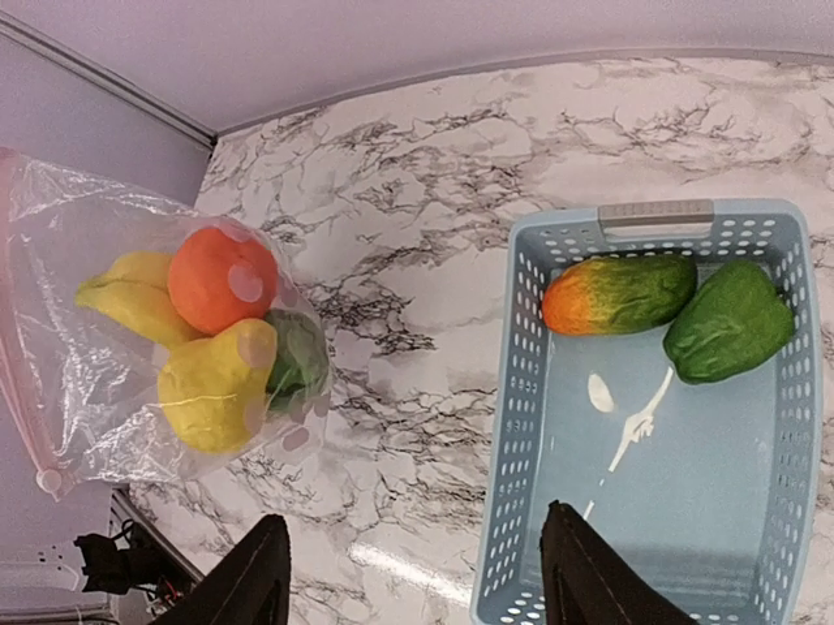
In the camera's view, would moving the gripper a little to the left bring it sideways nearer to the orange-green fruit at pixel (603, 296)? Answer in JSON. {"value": "no"}
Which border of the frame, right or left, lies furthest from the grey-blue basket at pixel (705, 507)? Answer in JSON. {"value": "left"}
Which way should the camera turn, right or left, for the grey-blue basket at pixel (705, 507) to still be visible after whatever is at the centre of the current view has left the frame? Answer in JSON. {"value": "right"}
